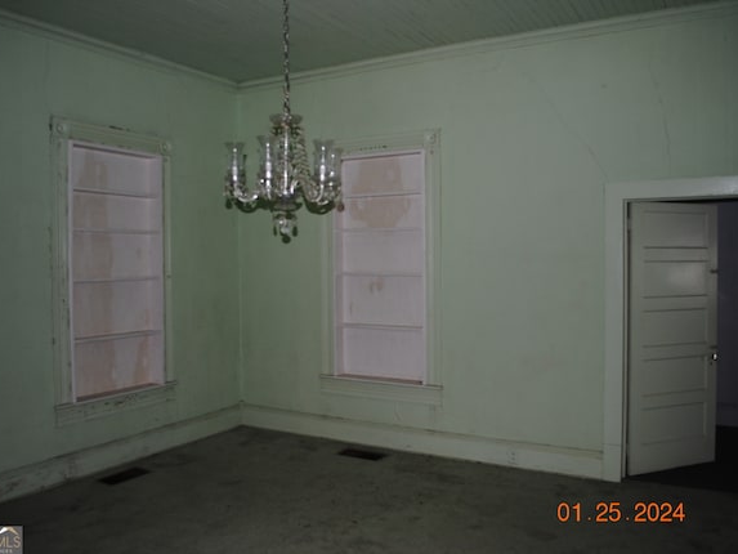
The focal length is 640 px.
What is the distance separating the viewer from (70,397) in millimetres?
4640

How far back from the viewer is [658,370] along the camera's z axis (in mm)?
4811

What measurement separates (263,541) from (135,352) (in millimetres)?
2373

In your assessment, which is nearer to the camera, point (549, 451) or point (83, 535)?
point (83, 535)

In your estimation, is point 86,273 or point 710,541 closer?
point 710,541

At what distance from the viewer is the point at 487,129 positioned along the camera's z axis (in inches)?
199

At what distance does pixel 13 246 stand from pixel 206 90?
234cm

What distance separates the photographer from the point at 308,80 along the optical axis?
5788 millimetres

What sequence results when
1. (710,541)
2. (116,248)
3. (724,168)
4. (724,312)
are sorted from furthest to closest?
(724,312) > (116,248) > (724,168) > (710,541)

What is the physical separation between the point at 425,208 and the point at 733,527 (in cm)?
303

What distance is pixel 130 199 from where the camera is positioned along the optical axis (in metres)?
5.29

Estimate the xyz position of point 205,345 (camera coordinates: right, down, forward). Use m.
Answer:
(-1.51, 0.64, 5.84)

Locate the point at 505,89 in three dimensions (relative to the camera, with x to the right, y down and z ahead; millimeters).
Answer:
(1060, -1457, 4980)

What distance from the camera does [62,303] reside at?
4.57m

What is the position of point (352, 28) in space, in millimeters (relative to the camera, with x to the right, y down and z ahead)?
(-123, -1808, 4639)

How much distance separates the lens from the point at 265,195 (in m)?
3.31

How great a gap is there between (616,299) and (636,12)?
78.8 inches

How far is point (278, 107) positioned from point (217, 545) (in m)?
3.90

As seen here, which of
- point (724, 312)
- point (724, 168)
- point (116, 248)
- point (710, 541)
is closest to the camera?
point (710, 541)

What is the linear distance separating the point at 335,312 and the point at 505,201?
1.82m

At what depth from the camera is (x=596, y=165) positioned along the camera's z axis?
470 centimetres

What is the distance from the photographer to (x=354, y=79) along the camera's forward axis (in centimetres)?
558

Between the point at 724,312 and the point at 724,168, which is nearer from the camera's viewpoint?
the point at 724,168
